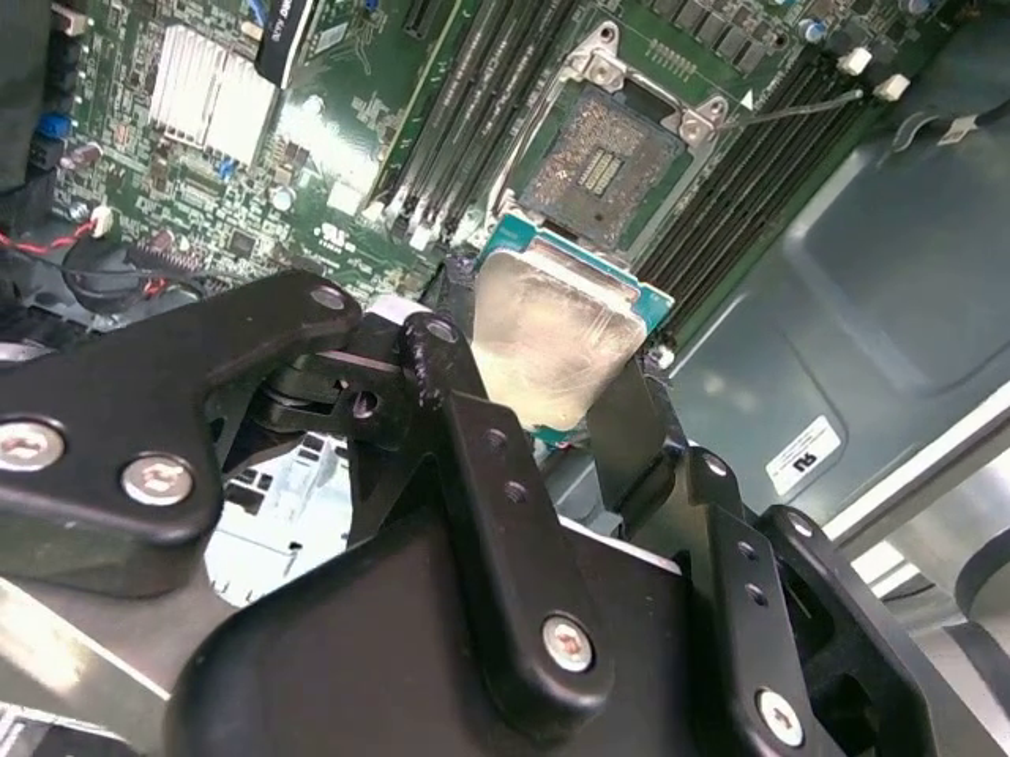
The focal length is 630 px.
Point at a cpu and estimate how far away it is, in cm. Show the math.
Pixel: (551, 339)
Endpoints: (473, 290), (617, 373)
Size in pixels = √((617 - 473)² + (373 - 290)²) = 166 px
Physical size ≈ 4.1 cm
Distance from the camera = focal length × physical size / size in pixels = 630 × 4.1 / 166 = 15.6 cm
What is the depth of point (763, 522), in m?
0.113
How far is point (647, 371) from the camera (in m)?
0.148
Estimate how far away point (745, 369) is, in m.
0.279
